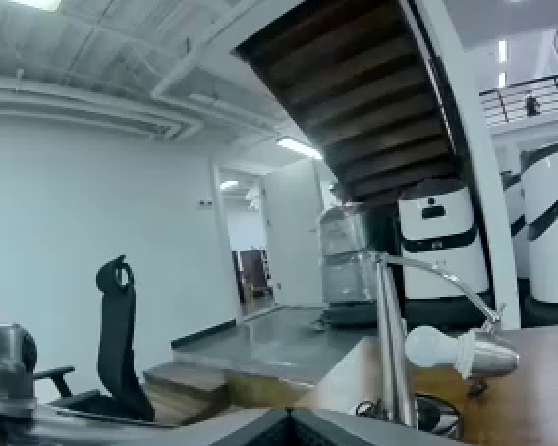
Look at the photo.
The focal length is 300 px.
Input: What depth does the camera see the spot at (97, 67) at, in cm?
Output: roughly 220.8 centimetres
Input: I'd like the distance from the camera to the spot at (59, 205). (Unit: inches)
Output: roughly 85.1 inches
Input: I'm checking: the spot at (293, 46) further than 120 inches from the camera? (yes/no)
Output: no
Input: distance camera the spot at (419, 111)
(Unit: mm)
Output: roughly 2303 millimetres
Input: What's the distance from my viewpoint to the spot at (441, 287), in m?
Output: roughly 1.813 metres
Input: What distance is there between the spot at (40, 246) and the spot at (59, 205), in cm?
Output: roughly 37.5 centimetres
